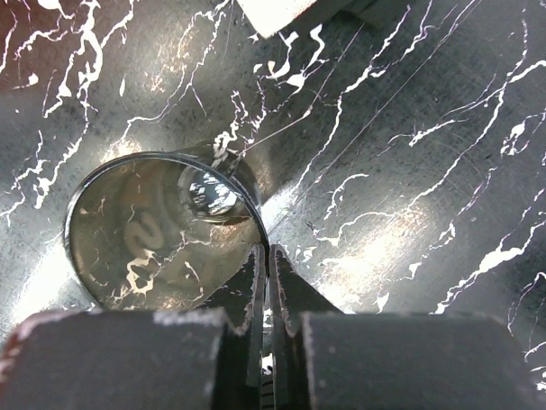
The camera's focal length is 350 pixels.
Point [465, 159] has a depth from the camera of 21 centimetres.
From the look of it, point [499, 146] is 21 centimetres from the camera.
Of the pair point [321, 303] and point [170, 223], the one farther out is point [170, 223].
A straight line from point [170, 223] to point [519, 341] would be 26 centimetres long.
From the look of it, point [519, 341] is 25 centimetres from the camera.
